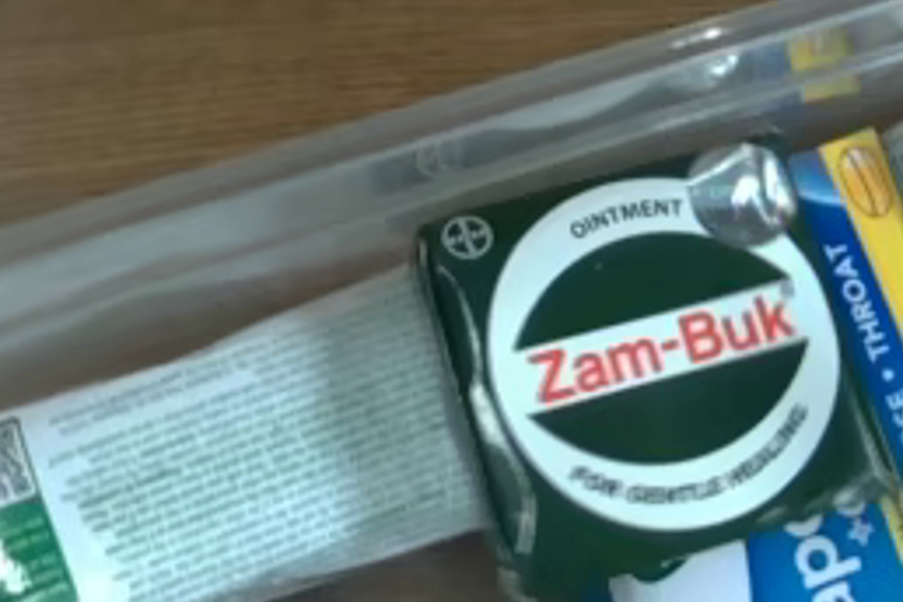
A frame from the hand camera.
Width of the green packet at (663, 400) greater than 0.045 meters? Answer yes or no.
yes

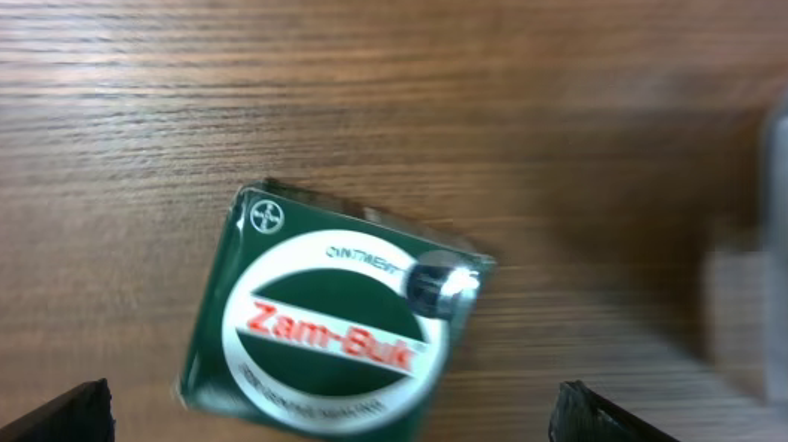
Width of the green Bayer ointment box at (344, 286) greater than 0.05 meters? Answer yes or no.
yes

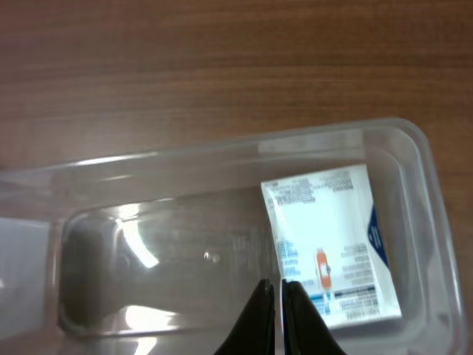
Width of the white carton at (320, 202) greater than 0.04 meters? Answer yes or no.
yes

